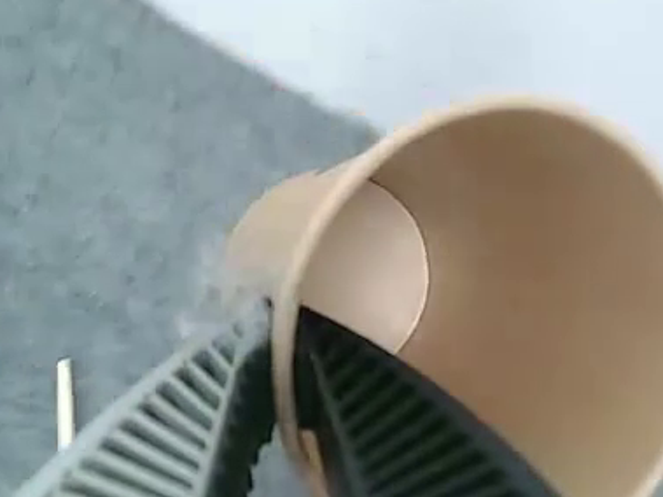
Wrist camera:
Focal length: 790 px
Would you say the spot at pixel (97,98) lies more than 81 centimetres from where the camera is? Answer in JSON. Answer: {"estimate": false}
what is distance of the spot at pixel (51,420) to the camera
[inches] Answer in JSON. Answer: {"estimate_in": 12.7}
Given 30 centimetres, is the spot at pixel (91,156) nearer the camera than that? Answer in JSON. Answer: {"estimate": false}
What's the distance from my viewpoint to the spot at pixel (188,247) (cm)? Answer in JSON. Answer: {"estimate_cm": 37.4}
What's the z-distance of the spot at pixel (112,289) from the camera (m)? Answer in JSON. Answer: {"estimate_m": 0.354}
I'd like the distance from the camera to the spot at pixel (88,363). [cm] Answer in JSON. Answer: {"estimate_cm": 33.7}
